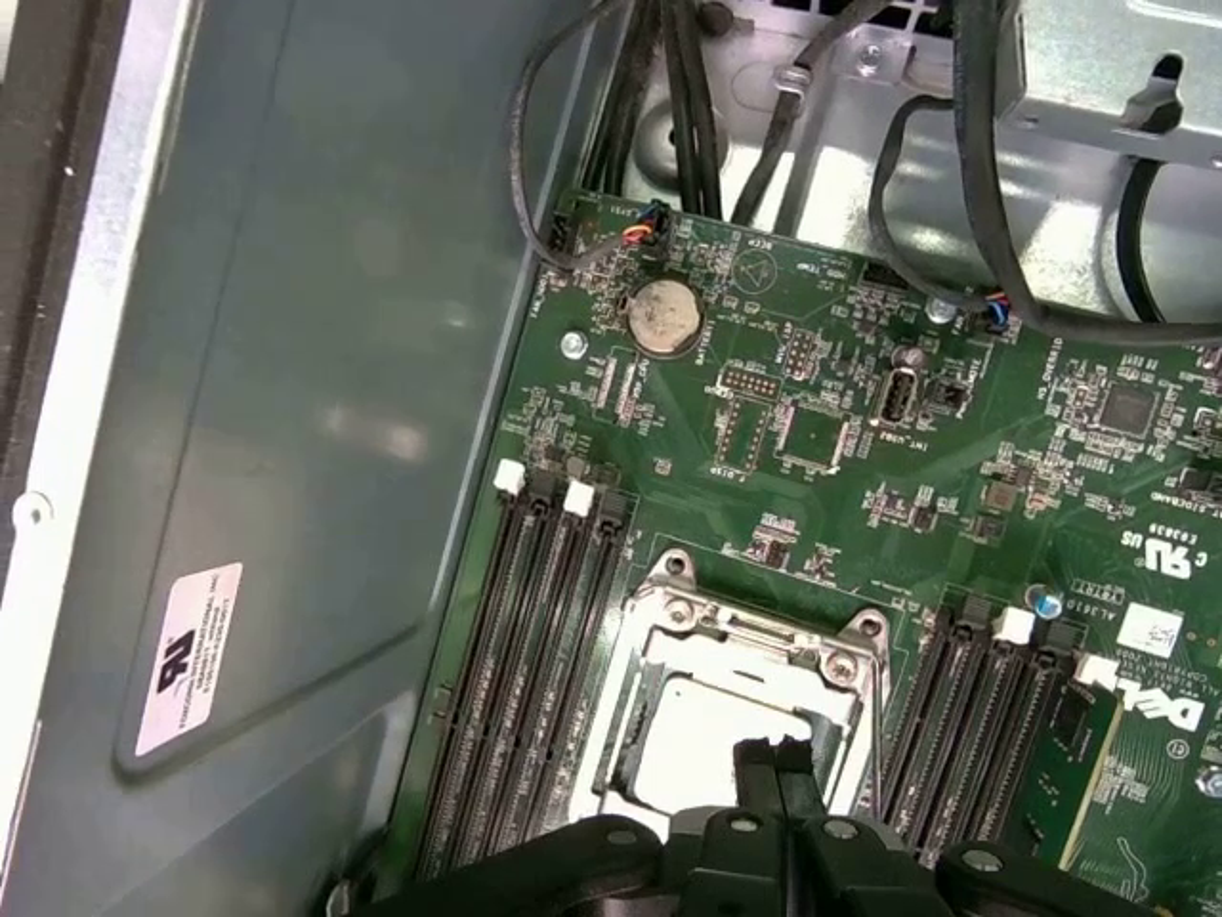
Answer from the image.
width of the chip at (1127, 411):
1.2 cm
